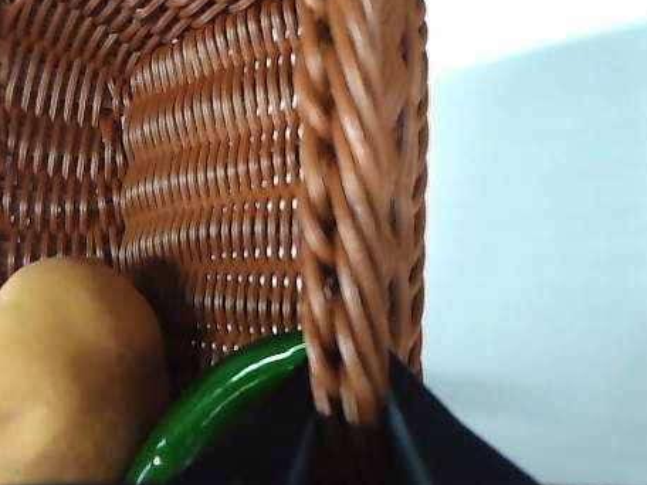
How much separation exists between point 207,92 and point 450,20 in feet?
0.912

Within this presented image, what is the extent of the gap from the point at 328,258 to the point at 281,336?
0.074 meters

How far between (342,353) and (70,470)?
0.350 feet

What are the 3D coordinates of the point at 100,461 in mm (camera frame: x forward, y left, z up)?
(178, 61, -60)

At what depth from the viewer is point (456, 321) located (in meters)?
0.351

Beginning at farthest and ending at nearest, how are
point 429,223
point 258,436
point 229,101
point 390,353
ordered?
point 429,223 → point 229,101 → point 390,353 → point 258,436

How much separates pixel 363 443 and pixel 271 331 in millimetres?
97

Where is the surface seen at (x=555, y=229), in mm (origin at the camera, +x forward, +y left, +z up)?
(336, -124, 7)

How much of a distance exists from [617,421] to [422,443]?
0.229m

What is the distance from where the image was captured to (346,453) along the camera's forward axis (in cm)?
10.5

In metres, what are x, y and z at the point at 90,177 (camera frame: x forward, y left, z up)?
(0.253, 0.090, 0.025)

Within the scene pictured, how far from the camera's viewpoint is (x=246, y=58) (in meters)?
0.216

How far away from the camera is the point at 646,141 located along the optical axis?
32.4cm

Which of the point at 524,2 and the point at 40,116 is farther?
the point at 524,2

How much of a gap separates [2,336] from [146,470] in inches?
2.18

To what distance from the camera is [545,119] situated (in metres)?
0.367

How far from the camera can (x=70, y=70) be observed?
0.248m

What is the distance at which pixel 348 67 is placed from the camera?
0.106 meters

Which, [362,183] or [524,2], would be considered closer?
[362,183]

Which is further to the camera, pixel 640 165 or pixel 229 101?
pixel 640 165

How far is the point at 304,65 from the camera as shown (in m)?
0.111

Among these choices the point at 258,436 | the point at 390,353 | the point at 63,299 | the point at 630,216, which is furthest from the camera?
the point at 630,216

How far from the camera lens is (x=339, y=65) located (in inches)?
4.22
